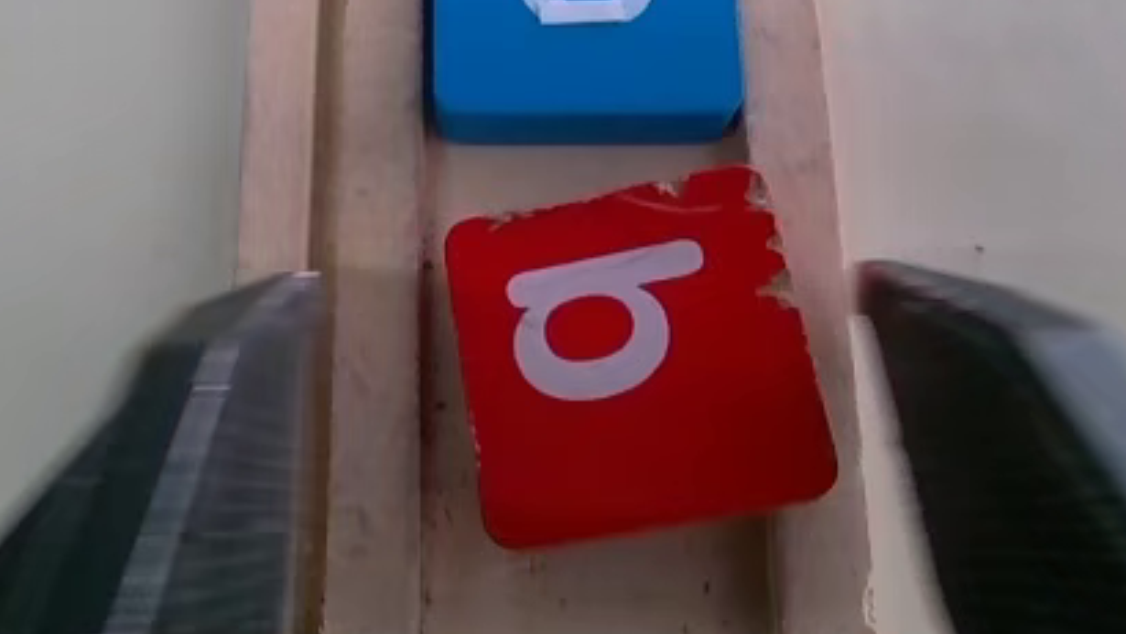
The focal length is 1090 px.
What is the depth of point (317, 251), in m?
0.109
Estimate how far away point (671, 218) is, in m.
0.102
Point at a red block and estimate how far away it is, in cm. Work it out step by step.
Position in the image: (633, 341)
Endpoints: (467, 394), (804, 326)
Span in the image = sqrt((804 - 467)**2 + (394 - 326)**2) = 344 px
Actual span ~ 3.1 cm
Depth = focal length * actual span / span in the image = 1090 * 3.1 / 344 = 9.8 cm
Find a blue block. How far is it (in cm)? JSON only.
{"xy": [586, 26], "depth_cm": 10.9}
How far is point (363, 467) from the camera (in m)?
0.102
